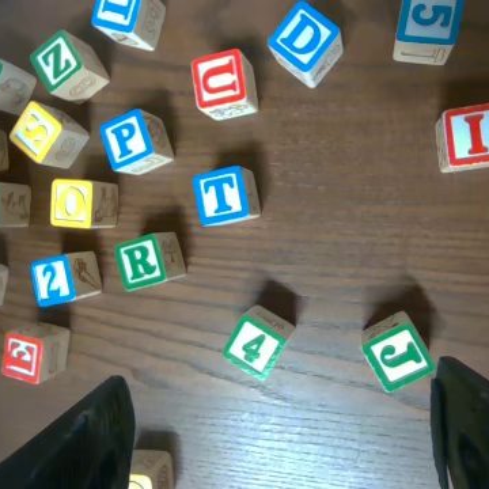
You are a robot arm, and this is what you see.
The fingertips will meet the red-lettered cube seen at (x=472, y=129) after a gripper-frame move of 0.102 m to the right, 0.030 m up and 0.157 m forward.
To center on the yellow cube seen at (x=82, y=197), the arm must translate left.
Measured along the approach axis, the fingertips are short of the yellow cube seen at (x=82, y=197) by 0.191 m.
